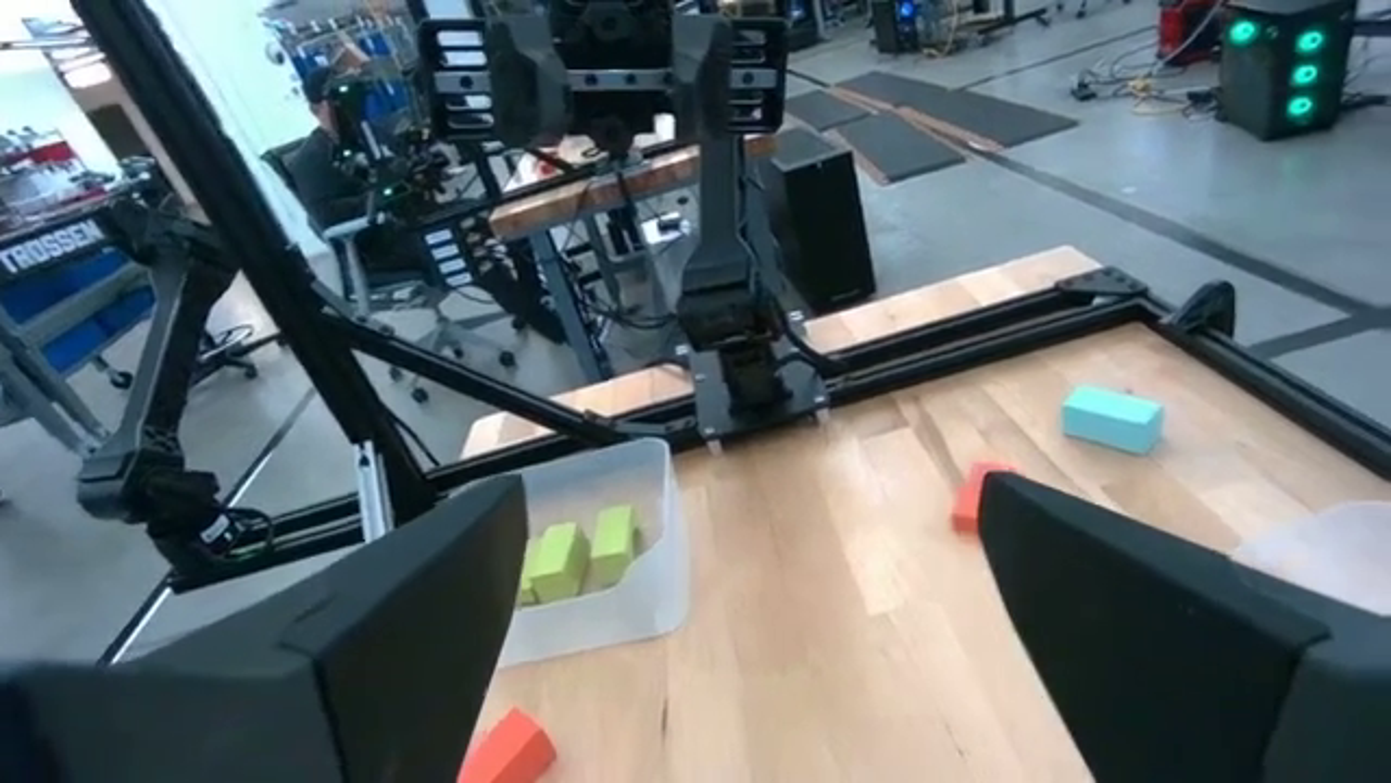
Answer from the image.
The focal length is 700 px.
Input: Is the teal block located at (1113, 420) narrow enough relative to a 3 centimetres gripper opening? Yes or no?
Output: No
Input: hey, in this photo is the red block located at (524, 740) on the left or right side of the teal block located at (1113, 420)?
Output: Left
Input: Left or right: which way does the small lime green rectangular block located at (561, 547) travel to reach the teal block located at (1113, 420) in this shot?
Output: Right
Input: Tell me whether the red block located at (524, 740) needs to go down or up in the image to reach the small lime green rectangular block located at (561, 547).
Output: Up
